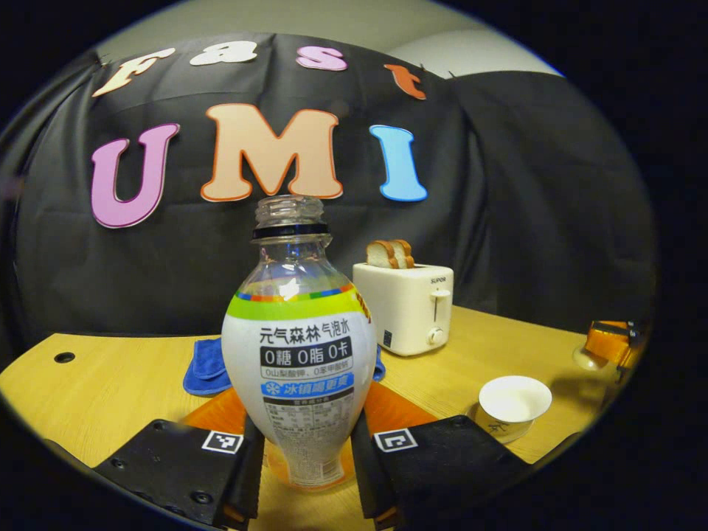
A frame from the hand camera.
camera depth of the spot at x=185, y=287 (cm): 50.7
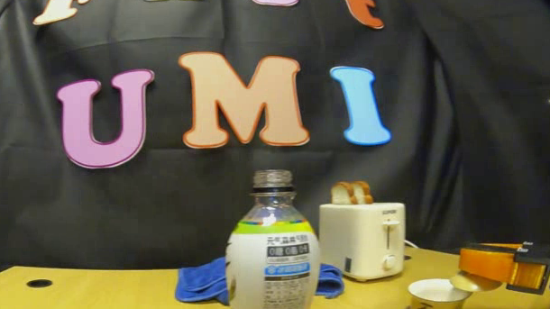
camera depth of the spot at x=82, y=293 (cm): 39.3
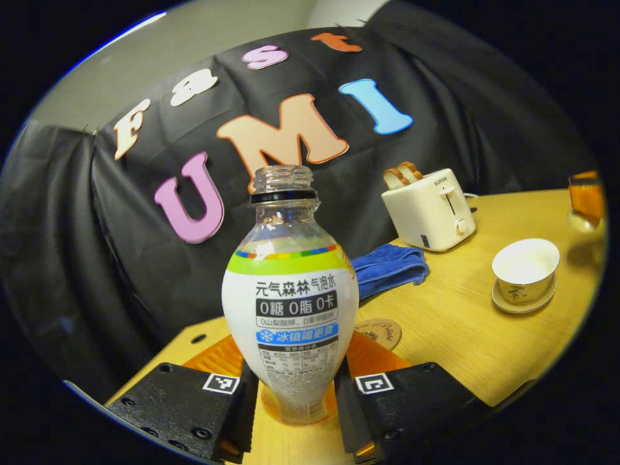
camera depth of the spot at x=143, y=207 (cm): 68.4
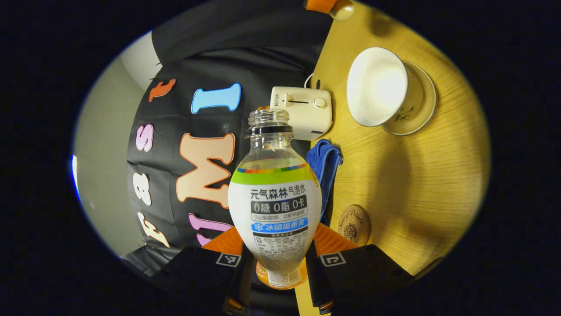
camera depth of the spot at x=377, y=241 (cm): 13.3
